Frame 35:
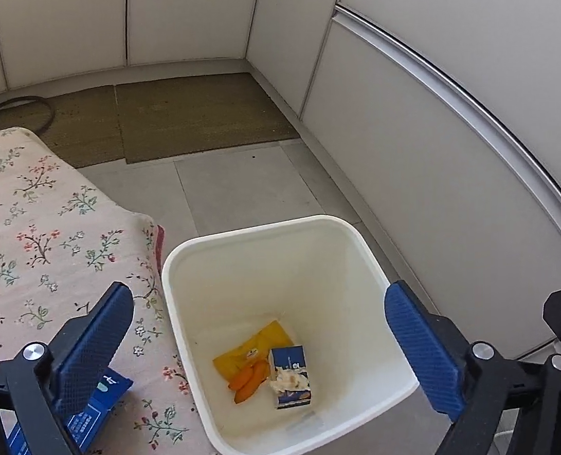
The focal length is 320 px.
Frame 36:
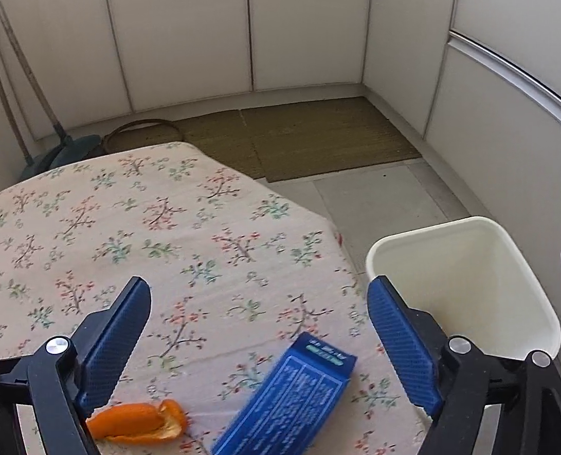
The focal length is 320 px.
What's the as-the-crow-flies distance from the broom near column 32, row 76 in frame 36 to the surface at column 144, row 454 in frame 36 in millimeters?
834
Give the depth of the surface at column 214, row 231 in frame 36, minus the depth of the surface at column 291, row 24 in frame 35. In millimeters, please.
-341
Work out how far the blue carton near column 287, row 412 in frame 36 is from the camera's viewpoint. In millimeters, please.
208
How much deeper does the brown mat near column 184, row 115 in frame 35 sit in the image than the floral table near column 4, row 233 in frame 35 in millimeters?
601
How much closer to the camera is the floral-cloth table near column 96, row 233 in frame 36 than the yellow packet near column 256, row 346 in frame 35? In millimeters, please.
157
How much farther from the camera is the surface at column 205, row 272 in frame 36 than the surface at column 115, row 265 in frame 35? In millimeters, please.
58
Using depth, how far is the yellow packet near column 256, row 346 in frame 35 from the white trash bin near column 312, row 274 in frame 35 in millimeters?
177
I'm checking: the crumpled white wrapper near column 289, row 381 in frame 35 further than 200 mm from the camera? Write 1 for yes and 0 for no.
1
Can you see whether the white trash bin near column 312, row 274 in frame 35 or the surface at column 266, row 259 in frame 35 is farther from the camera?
white trash bin near column 312, row 274 in frame 35
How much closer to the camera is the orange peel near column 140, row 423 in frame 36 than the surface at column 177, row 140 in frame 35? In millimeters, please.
575
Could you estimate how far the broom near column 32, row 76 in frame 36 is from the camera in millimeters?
544
